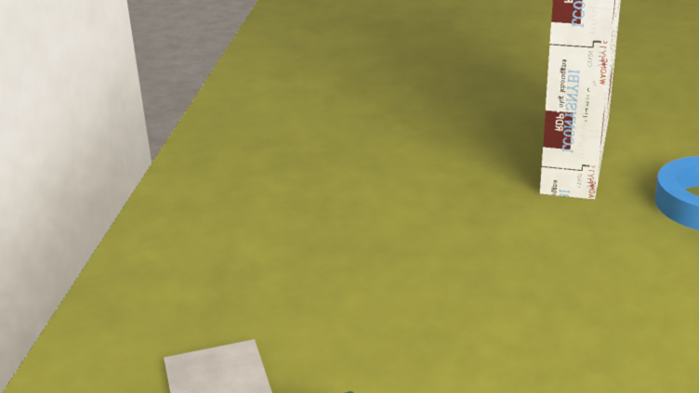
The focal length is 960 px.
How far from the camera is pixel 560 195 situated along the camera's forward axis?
929 millimetres

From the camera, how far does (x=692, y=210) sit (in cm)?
86.1

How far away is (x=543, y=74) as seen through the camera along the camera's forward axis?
120.8 cm

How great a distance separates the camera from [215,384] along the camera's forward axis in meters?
0.696

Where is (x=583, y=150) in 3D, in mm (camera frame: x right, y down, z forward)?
(219, -44, 900)

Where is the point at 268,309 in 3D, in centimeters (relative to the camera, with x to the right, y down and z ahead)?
(-6.6, 9.2, 78.2)

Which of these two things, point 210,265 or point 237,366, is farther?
point 210,265

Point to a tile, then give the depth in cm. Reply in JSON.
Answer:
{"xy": [217, 379], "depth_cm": 70.0}

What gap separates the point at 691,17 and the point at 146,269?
3.018ft

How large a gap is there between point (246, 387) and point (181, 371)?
5.4 cm

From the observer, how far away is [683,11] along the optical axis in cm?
140.7

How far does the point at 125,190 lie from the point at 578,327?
1.028 metres

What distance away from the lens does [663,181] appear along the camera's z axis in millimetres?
898

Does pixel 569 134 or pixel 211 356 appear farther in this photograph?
pixel 569 134

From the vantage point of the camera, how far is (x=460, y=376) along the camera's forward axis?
2.291 ft

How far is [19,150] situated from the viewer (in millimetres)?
1226

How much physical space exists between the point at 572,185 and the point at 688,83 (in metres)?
0.342
